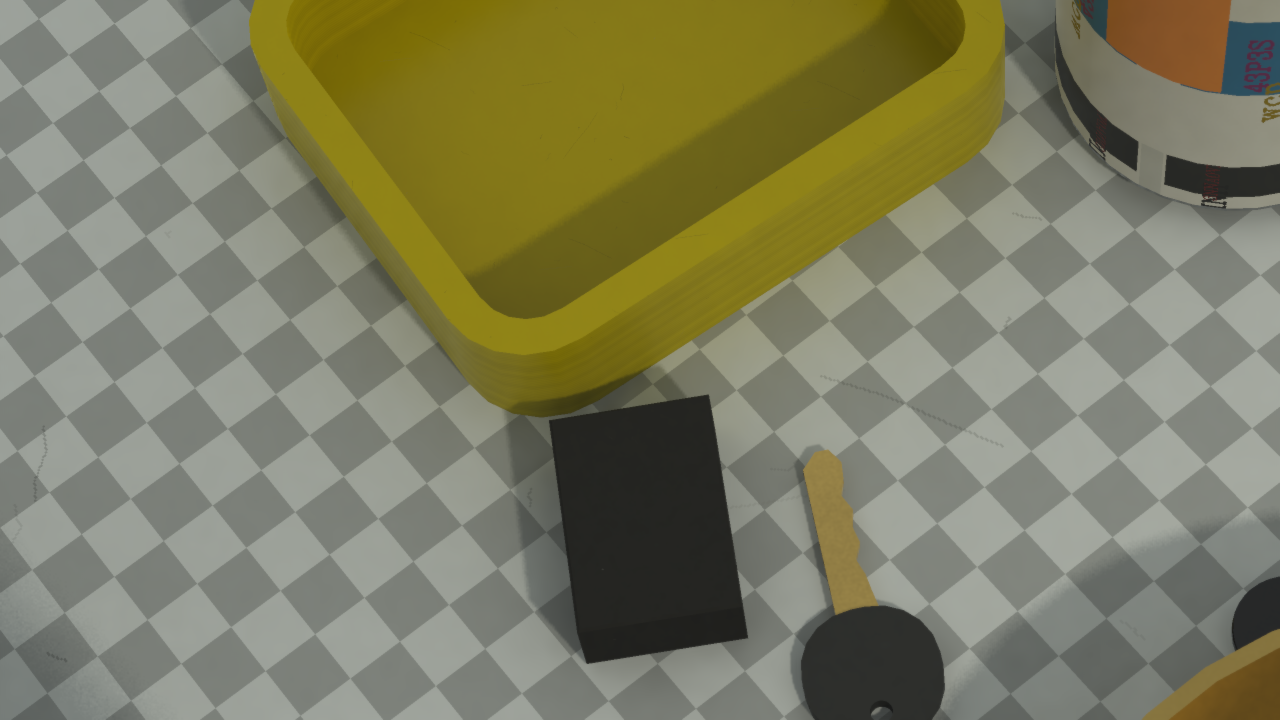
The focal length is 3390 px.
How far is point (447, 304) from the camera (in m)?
0.60
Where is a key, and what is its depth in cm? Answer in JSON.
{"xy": [861, 631], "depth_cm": 59.4}
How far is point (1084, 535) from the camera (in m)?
0.60
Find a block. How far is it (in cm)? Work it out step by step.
Location: (647, 529)
Opposite edges: (626, 408), (665, 651)
Size in the image = √((665 - 626)² + (651 - 408)²) = 246 px
Actual size ≈ 4.4 cm
Depth = focal length × actual size / size in the image = 3390 × 4.4 / 246 = 60.6 cm
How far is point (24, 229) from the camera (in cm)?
65.1
